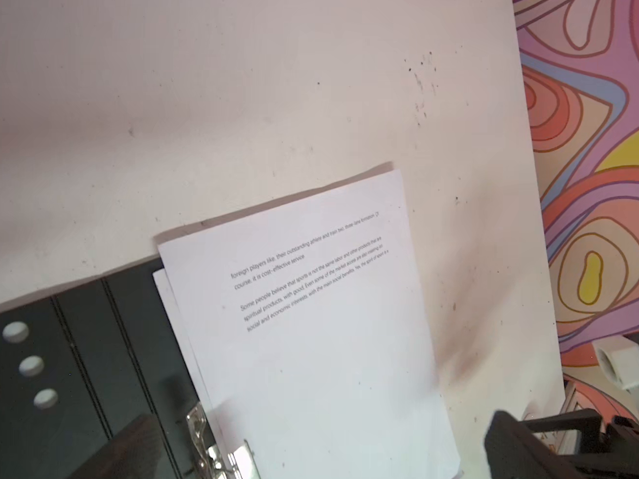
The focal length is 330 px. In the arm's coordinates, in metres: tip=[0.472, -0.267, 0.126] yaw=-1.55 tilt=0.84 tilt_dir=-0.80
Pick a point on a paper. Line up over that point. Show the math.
Paper: at (300, 316)
Where the gripper would land: (186, 362)
Offset right in the image ~ 0.075 m
Offset up in the image ~ 0.017 m
Image right, in the arm's axes = (cos(yaw), sin(yaw)) = (cos(-1.55), sin(-1.55)) = (0.021, -1.000)
Image up, in the arm's axes = (-sin(yaw), cos(yaw)) = (1.000, 0.021)
Move = offset right * image right + offset up * image up = 0.075 * (0.021, -1.000) + 0.017 * (1.000, 0.021) = (0.019, -0.075) m
Target = tip + move = (0.472, -0.267) + (0.019, -0.075) = (0.491, -0.342) m
Distance to move = sqrt(0.019**2 + (-0.075)**2) = 0.077 m
Already lined up (within 0.02 m)? 0.077 >= 0.02, so no
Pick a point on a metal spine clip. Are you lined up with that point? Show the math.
Metal spine clip: at (228, 477)
Where the gripper would land: (186, 362)
Offset right in the image ~ 0.025 m
Offset up in the image ~ -0.065 m
Image right, in the arm's axes = (cos(yaw), sin(yaw)) = (cos(-1.55), sin(-1.55)) = (0.021, -1.000)
Image up, in the arm's axes = (-sin(yaw), cos(yaw)) = (1.000, 0.021)
Move = offset right * image right + offset up * image up = 0.025 * (0.021, -1.000) + (-0.065) * (1.000, 0.021) = (-0.064, -0.026) m
Target = tip + move = (0.472, -0.267) + (-0.064, -0.026) = (0.408, -0.293) m
Distance to move = sqrt((-0.064)**2 + (-0.026)**2) = 0.069 m
Lined up (within 0.02 m)? 0.069 >= 0.02, so no
